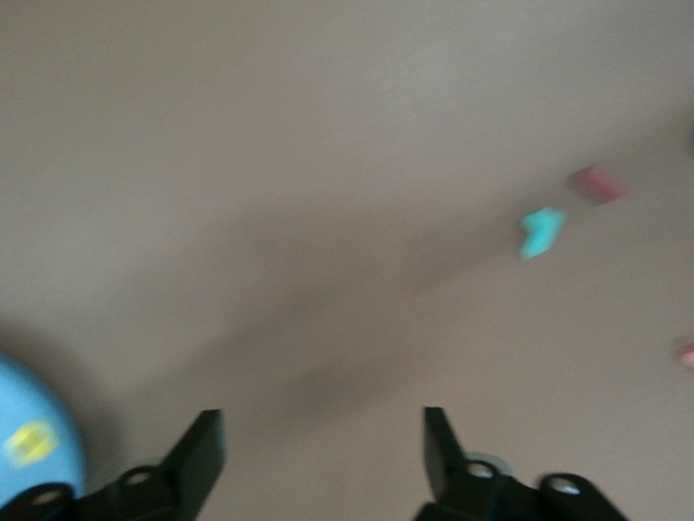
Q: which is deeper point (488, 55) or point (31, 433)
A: Point (31, 433).
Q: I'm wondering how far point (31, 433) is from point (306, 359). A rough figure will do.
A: 8in.
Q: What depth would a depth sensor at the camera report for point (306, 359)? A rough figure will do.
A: 11in.
